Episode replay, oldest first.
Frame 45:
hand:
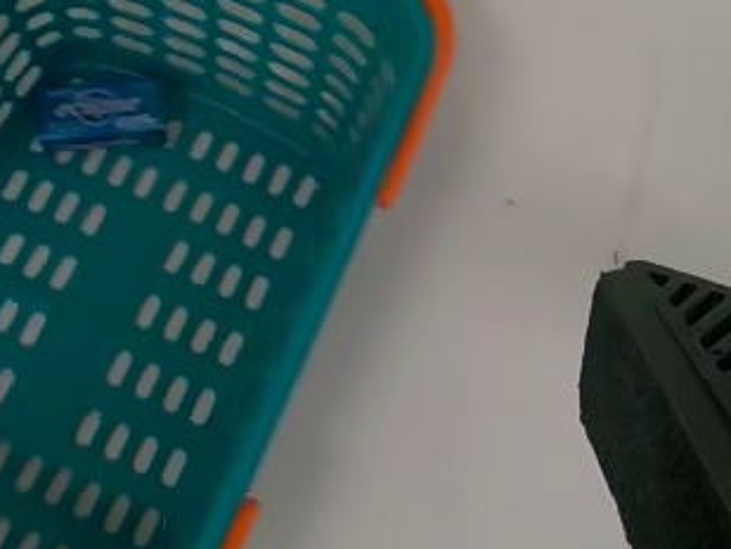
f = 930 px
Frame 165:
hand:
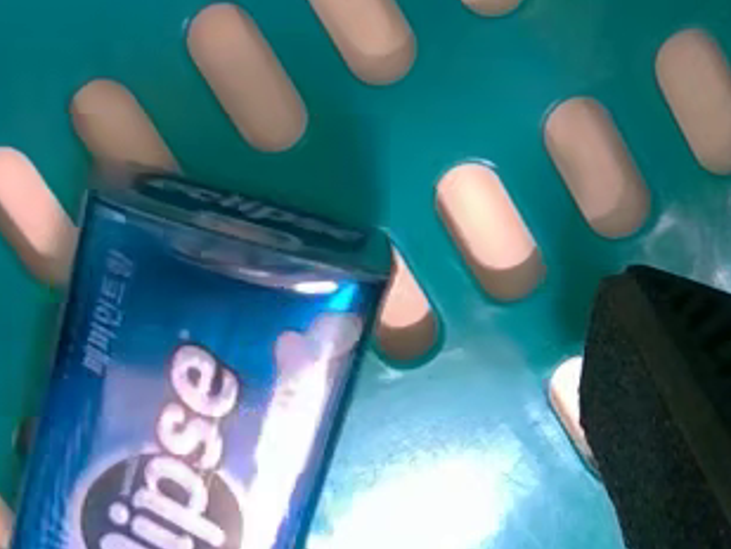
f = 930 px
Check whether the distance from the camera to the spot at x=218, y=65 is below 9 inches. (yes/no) yes
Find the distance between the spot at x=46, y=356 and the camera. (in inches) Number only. 5.5
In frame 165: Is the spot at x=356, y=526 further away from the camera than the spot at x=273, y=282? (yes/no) yes
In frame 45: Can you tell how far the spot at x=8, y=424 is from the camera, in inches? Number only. 20.3
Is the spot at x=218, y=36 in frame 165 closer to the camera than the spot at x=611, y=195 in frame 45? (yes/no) yes
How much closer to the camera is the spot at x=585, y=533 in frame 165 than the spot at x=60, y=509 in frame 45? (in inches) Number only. 13.9
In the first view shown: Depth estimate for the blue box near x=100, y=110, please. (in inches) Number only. 21.8
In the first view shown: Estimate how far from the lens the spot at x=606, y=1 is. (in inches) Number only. 19.1
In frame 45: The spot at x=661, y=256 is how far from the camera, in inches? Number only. 17.8
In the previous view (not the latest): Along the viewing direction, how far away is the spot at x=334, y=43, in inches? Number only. 19.0
